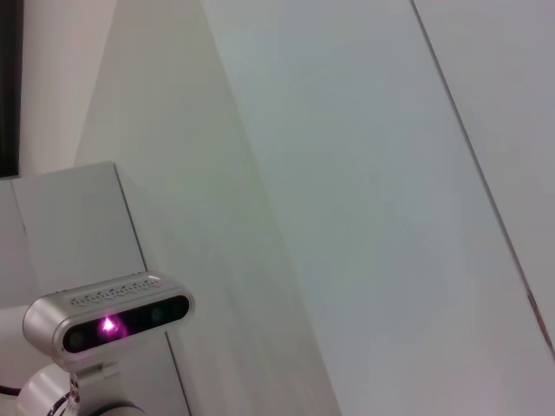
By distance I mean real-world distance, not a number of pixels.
How far are the spot at (6,220) and the spot at (445,229) from each other?
Answer: approx. 93.1 cm
In this picture, how far from the camera is the spot at (421,178)?
Answer: approx. 49.4 cm
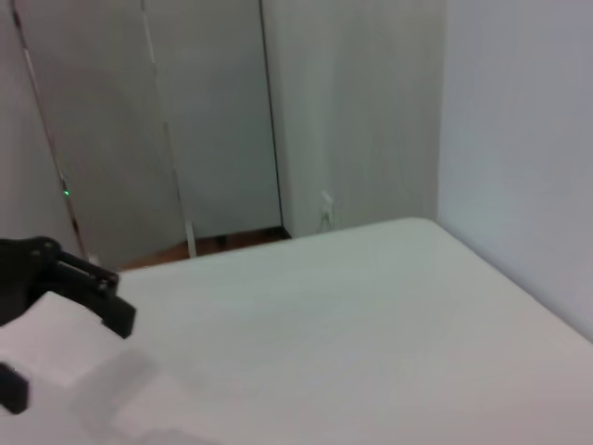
How far are the spot at (91,44) and the spot at (159,156) from each other?
Answer: approx. 41.6 cm
In this picture, how far from the camera is the spot at (531,118)?
Answer: approx. 55.2 cm
